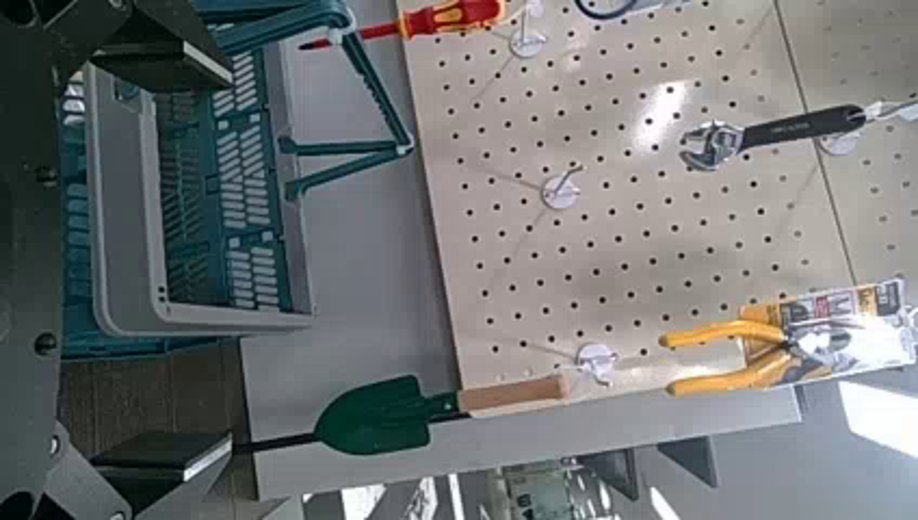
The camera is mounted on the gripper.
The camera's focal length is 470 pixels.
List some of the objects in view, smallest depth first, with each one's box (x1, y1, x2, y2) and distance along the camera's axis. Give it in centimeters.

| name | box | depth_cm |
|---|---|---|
| yellow handled pliers | [658, 321, 797, 396] | 37.3 |
| white pegboard hook | [818, 102, 918, 156] | 38.7 |
| white pegboard hook | [576, 342, 619, 386] | 46.8 |
| white pegboard | [779, 0, 918, 301] | 47.8 |
| white pegboard hook | [541, 165, 585, 210] | 48.8 |
| white pegboard | [405, 0, 851, 399] | 48.9 |
| white pegboard hook | [509, 0, 548, 58] | 51.2 |

